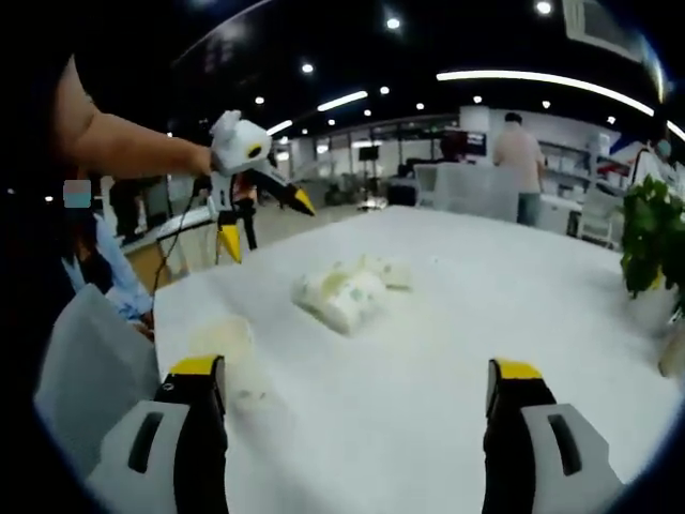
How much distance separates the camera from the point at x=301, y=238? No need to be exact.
The estimated depth of the point at x=301, y=238 from the camera is 78cm.

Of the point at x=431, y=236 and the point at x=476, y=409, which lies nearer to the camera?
Of the two, the point at x=431, y=236 and the point at x=476, y=409, the one nearest the camera is the point at x=476, y=409.

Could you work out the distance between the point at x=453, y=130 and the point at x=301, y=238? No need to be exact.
The distance from the point at x=453, y=130 to the point at x=301, y=238 is 270cm.

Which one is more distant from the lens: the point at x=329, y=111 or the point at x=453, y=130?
Comparing the point at x=329, y=111 with the point at x=453, y=130, the object at greater depth is the point at x=329, y=111.

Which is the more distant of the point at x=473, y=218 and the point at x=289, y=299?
Of the pair the point at x=473, y=218 and the point at x=289, y=299, the one farther out is the point at x=473, y=218.

